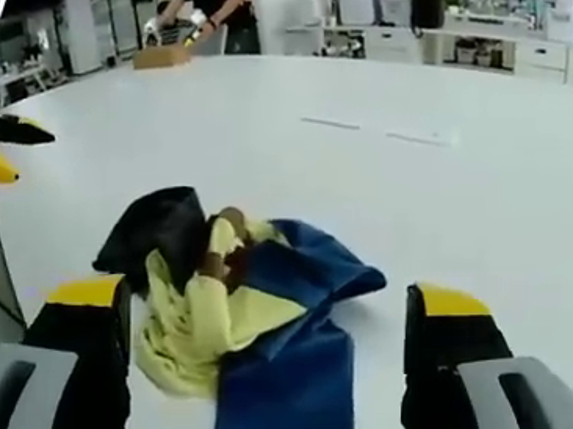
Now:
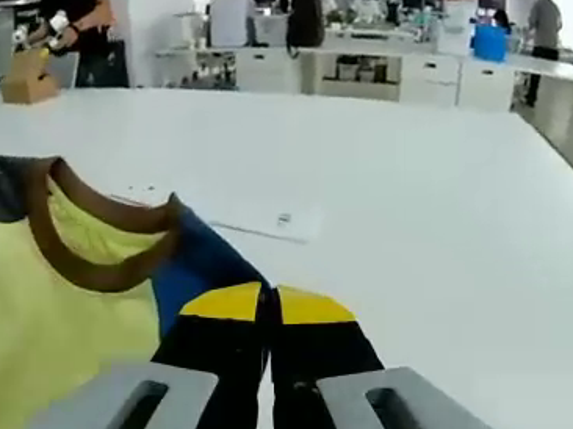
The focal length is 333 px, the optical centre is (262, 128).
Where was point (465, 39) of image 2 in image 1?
[572, 27]
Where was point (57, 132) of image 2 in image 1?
[231, 85]
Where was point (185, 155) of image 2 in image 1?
[354, 100]
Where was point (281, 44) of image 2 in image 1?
[406, 24]
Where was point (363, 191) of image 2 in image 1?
[484, 126]
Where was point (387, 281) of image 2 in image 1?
[500, 168]
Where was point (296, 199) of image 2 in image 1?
[440, 126]
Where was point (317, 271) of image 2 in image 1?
[458, 161]
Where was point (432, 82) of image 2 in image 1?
[542, 67]
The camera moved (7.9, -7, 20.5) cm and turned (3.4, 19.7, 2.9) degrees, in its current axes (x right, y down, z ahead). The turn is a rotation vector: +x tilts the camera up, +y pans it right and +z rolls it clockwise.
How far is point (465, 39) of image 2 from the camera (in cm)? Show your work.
Same point in image 1: (572, 27)
Lens distortion: too large to triangulate
Depth by eye ~ 176.6 cm
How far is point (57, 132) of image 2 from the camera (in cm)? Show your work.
Same point in image 1: (231, 85)
Lens distortion: too large to triangulate
Depth by eye ~ 71.9 cm
